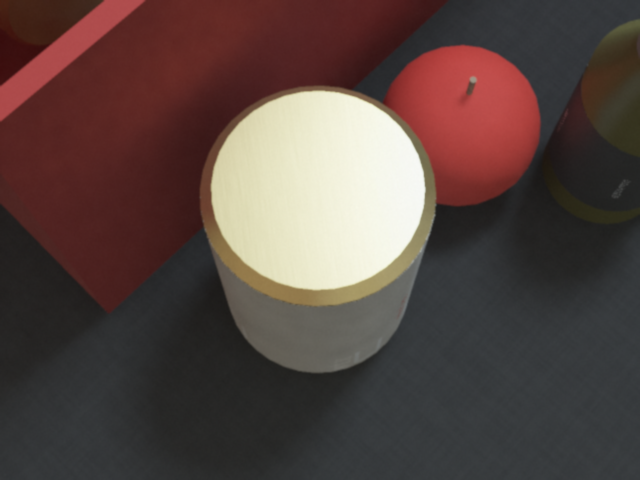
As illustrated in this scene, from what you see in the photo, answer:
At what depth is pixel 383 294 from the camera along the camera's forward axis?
317mm

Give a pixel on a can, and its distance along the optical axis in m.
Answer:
(317, 224), 0.310 m

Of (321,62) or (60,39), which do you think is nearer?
(60,39)

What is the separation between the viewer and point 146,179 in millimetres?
348

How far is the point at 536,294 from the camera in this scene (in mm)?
417

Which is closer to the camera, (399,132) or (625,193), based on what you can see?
(399,132)

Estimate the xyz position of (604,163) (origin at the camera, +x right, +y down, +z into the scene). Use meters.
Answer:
(0.106, -0.029, 0.378)

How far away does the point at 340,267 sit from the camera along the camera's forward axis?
0.306 meters

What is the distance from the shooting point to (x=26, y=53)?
1.474 feet

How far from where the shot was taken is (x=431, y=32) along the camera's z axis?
17.97 inches

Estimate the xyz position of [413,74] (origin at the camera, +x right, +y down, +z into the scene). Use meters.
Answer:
(0.036, -0.064, 0.392)

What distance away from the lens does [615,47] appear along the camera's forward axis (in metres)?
0.353

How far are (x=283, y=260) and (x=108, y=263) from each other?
9.7 cm

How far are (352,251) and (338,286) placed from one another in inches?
0.47

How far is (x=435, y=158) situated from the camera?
384 millimetres

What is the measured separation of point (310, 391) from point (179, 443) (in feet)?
0.181

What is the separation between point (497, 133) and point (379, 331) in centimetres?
8.7
